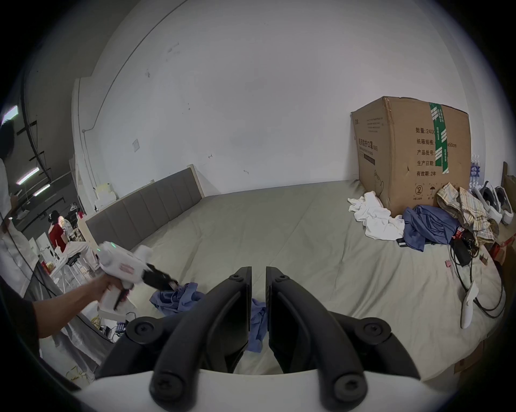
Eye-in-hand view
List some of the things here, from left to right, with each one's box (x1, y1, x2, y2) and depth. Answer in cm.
- grey headboard: [86, 166, 203, 250], 83.6 cm
- white cloth: [347, 191, 405, 240], 52.9 cm

